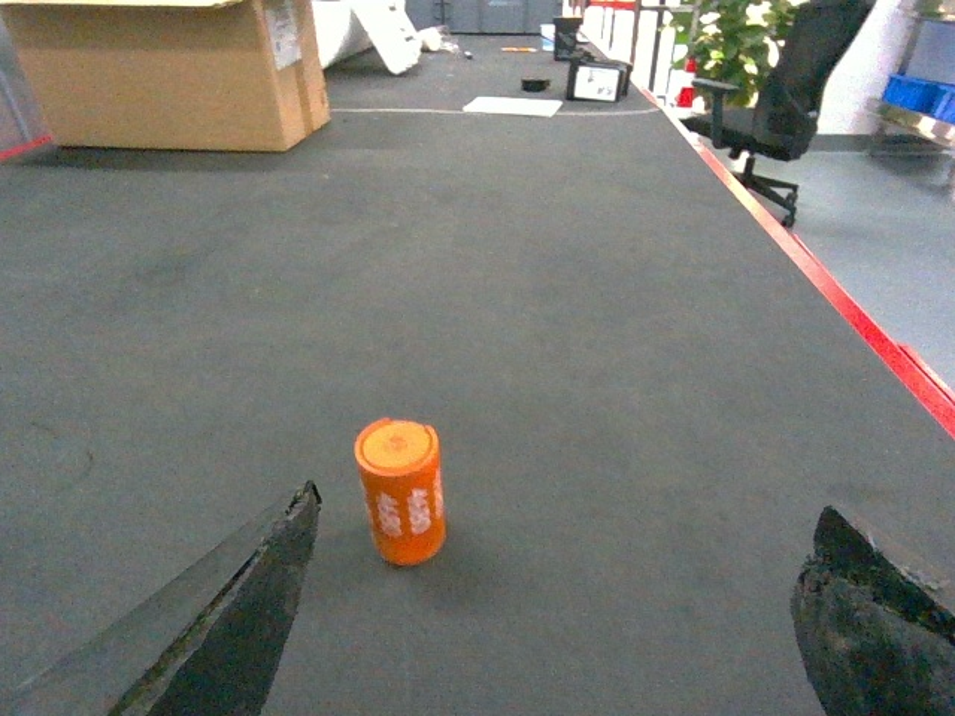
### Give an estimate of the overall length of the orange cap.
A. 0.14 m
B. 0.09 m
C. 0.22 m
B. 0.09 m

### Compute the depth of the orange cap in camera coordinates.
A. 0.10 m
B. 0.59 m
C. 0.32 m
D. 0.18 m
C. 0.32 m

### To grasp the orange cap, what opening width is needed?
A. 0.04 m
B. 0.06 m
A. 0.04 m

